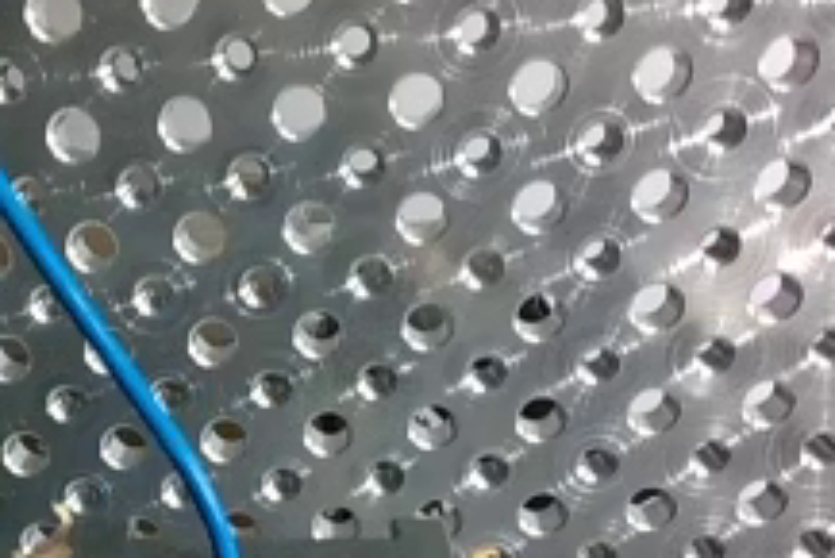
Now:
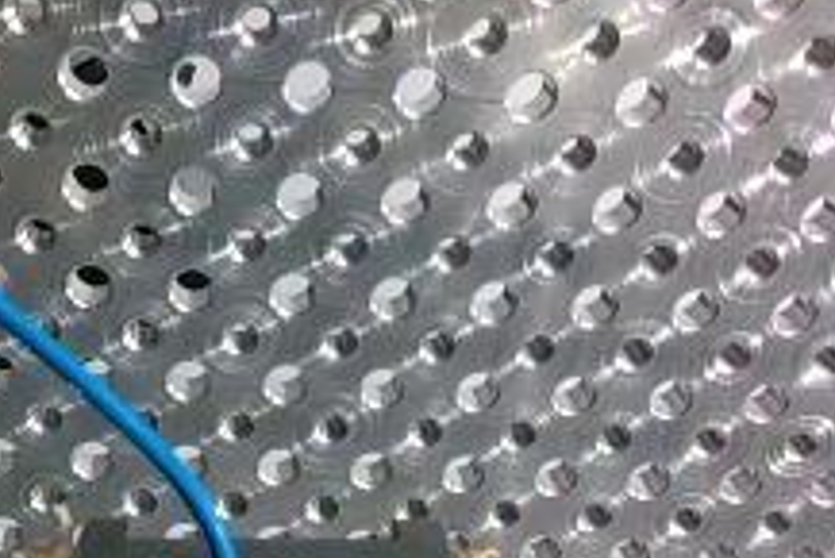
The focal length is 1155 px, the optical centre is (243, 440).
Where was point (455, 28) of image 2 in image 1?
out of view
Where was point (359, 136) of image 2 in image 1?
out of view
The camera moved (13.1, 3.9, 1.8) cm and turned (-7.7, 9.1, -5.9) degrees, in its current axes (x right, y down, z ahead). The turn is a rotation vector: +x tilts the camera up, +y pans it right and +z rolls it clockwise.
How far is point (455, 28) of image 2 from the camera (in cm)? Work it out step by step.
In image 1: out of view, so can't triangulate
Estimated depth ≈ 20.5 cm
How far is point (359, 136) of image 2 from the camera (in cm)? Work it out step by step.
In image 1: out of view, so can't triangulate
Estimated depth ≈ 21.4 cm
